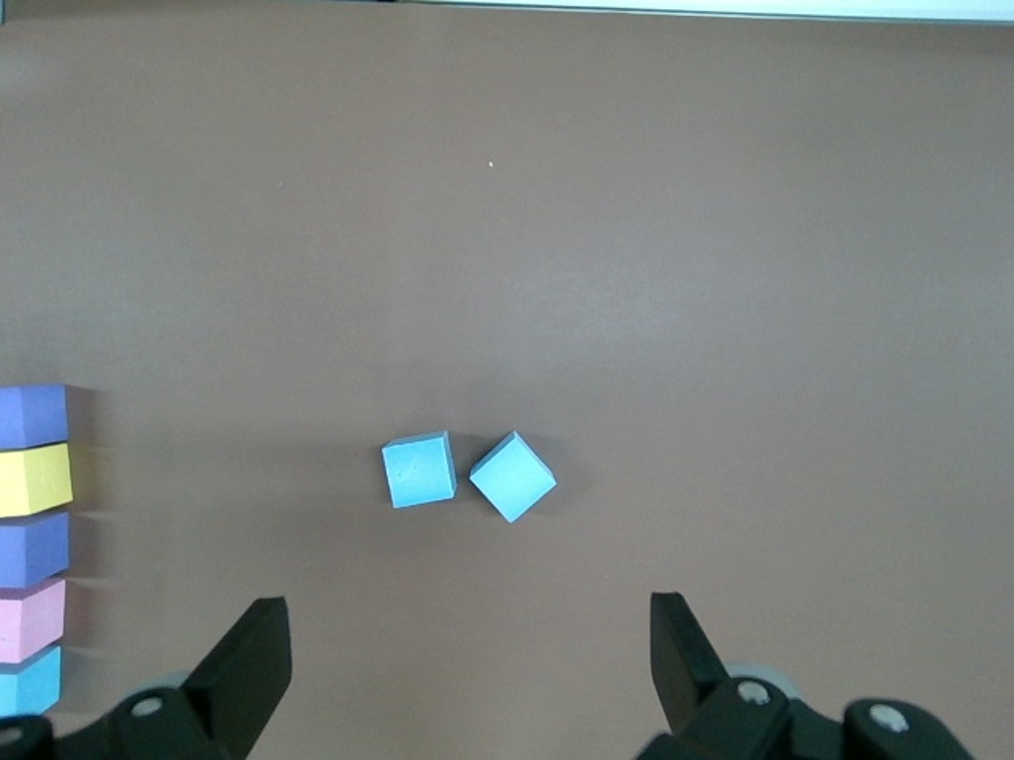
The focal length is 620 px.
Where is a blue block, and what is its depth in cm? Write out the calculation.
Pixel: (512, 475)
Opposite edges: (490, 451), (535, 502)
Span in the image = √((535 - 490)² + (502 - 451)²) = 68 px
Actual span ≈ 6.6 cm
Depth = focal length · actual span / span in the image = 620 · 6.6 / 68 = 60.2 cm
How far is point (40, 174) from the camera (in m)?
0.63
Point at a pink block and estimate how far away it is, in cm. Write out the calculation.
Pixel: (29, 610)
Opposite edges: (32, 586), (32, 654)
Span in the image = 654 - 586 = 68 px
Actual span ≈ 6.8 cm
Depth = focal length · actual span / span in the image = 620 · 6.8 / 68 = 62.0 cm
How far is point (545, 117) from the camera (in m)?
0.63
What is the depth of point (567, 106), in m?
0.63
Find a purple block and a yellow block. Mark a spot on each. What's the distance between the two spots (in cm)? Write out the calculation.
Purple block: pixel (34, 410), depth ≈ 60.0 cm
Yellow block: pixel (34, 474), depth ≈ 59.9 cm
Gap in the image plane ≈ 6.2 cm
Depth gap = 60.0 - 59.9 = 0.1 cm
Distance = √(gap in the image plane² + depth gap²) = √(6.2² + 0.1²) = 6.2 cm
